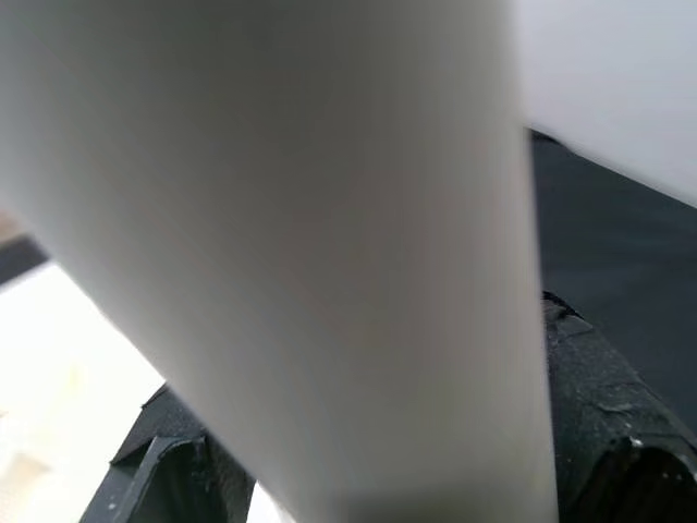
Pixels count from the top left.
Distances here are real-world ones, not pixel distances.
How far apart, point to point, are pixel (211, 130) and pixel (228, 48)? Around 0.008 meters.
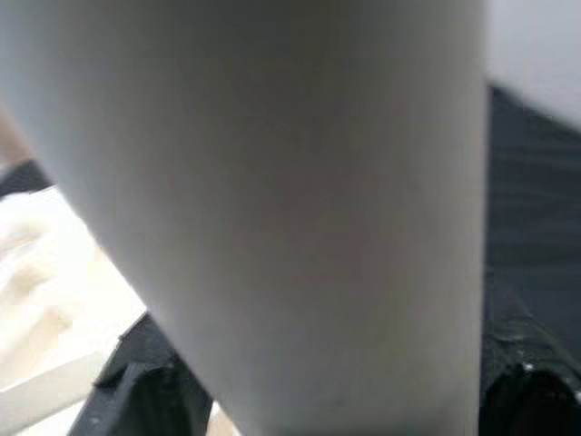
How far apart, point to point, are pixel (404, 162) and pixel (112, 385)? Around 0.058 meters.
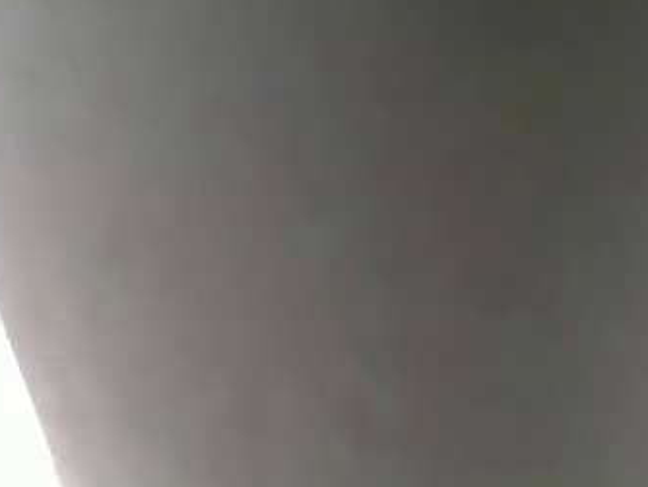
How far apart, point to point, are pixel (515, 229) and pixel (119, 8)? Around 0.022 meters.
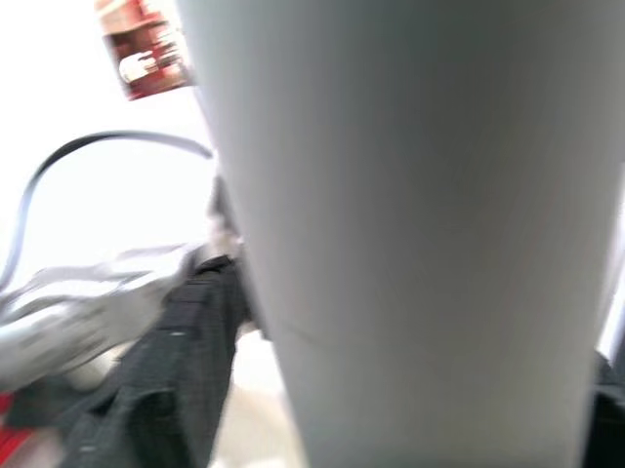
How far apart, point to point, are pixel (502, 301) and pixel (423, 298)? Around 0.010 meters.
